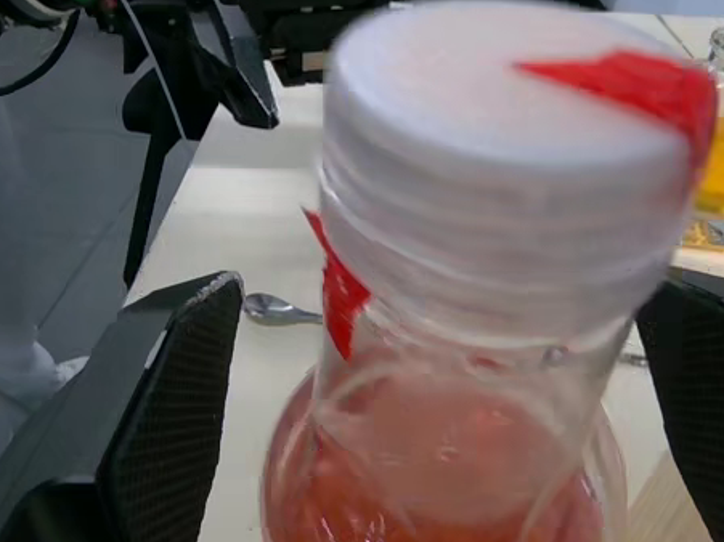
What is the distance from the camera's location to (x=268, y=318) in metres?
0.290

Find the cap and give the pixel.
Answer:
[501,133]

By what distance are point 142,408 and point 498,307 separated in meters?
0.038

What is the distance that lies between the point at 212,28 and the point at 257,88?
30 millimetres

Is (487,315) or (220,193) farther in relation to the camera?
(220,193)

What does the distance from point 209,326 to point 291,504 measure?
3.5 centimetres

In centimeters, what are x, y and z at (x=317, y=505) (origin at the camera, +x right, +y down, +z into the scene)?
(-0.7, 3.6, 9.8)

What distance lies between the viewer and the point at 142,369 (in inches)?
2.66

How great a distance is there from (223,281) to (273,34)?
0.176 meters

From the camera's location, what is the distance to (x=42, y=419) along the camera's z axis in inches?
2.48

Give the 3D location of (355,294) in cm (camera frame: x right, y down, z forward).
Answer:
(-0.1, 0.3, 7.5)

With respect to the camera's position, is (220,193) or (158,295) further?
(220,193)

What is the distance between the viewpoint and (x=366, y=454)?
0.091 metres

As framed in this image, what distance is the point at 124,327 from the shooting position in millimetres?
75

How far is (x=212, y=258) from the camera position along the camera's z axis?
0.324m

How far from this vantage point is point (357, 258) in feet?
0.233

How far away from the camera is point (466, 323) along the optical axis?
0.071 meters
